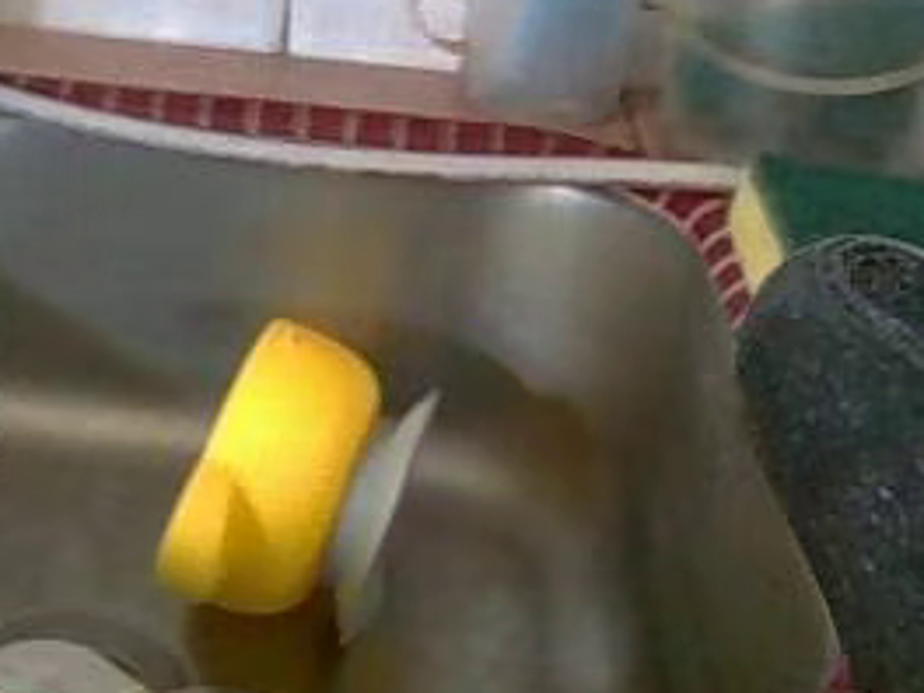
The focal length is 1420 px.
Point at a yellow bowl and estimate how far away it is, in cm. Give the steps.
Location: (260, 505)
Opposite edges: (221, 605), (331, 340)
Size in pixels = sqrt((331 - 221)^2 + (605 - 340)^2) = 287 px
Actual size ≈ 9.7 cm
Depth = focal length * actual size / size in pixels = 1420 * 9.7 / 287 = 48.0 cm
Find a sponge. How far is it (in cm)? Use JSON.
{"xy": [796, 204], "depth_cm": 42.6}
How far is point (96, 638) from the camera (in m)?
0.504
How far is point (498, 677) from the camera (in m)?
0.496
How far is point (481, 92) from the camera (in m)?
0.560
